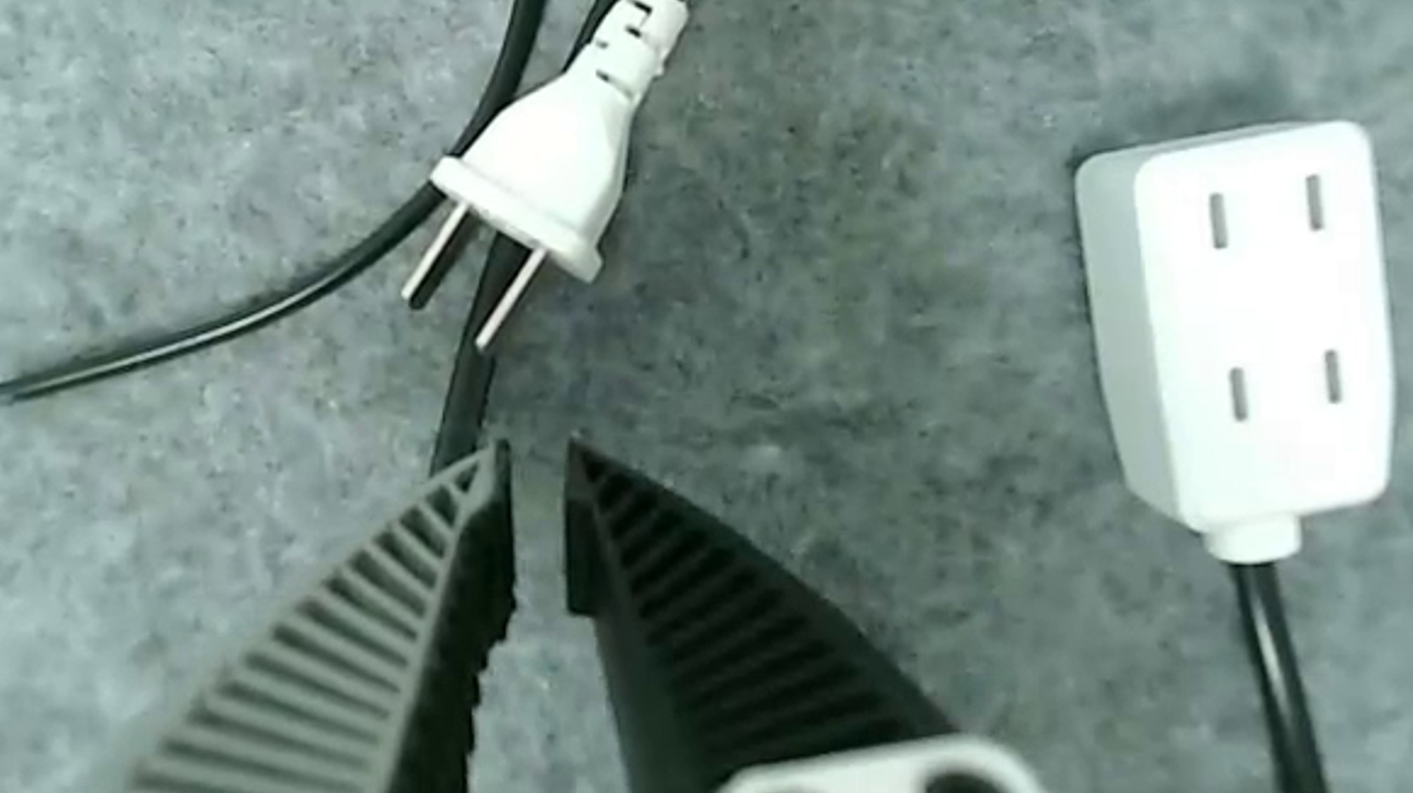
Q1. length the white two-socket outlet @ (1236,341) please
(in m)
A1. 0.042 metres

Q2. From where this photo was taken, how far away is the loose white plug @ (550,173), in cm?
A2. 12.1 centimetres

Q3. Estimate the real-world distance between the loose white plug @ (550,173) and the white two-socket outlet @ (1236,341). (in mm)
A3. 75 millimetres

